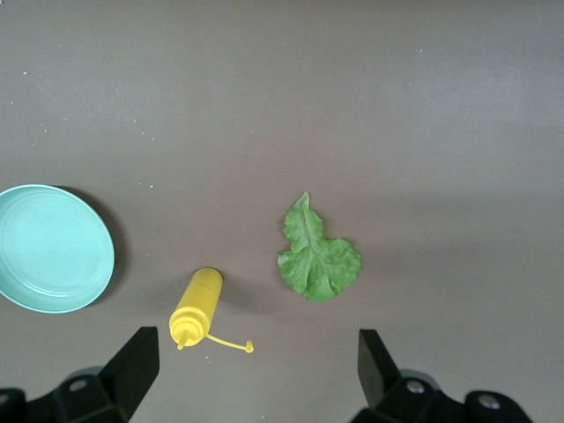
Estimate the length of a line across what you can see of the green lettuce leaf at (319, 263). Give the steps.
True size ≈ 13.9 cm
Edge pixels: (285, 224), (341, 289)
Size in the image = √((341 − 285)² + (289 − 224)²) = 86 px
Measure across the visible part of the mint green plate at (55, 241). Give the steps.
True size ≈ 19.4 cm
Edge pixels: (57, 188), (57, 312)
Size in the image = 312 − 188 = 124 px
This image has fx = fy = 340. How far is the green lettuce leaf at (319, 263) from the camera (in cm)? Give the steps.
Depth = focal length × true size ÷ size in the image = 340 × 13.9 ÷ 86 = 55.0 cm
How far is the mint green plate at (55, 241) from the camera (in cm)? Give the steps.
Depth = focal length × true size ÷ size in the image = 340 × 19.4 ÷ 124 = 53.2 cm
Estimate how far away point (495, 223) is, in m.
0.530
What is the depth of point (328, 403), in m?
0.597
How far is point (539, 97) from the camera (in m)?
0.491
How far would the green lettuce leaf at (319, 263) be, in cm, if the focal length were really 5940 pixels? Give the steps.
Depth = focal length × true size ÷ size in the image = 5940 × 13.9 ÷ 86 = 960.1 cm
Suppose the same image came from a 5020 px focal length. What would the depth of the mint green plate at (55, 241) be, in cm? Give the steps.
Depth = focal length × true size ÷ size in the image = 5020 × 19.4 ÷ 124 = 785.4 cm
